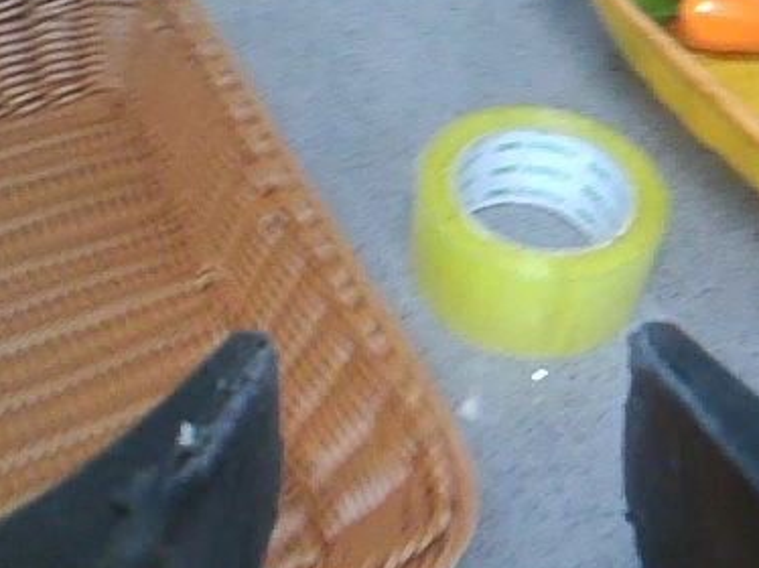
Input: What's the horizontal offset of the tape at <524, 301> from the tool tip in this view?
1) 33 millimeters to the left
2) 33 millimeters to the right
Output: 2
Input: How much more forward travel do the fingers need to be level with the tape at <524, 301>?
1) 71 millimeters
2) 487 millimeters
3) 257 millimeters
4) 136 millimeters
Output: 3
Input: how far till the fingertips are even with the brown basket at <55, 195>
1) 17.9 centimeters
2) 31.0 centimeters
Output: 2
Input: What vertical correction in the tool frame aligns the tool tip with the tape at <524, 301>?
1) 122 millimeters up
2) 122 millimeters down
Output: 2
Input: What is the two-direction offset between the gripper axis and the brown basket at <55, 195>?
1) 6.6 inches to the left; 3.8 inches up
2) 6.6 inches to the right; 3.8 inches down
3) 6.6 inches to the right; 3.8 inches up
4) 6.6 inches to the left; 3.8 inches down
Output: 4
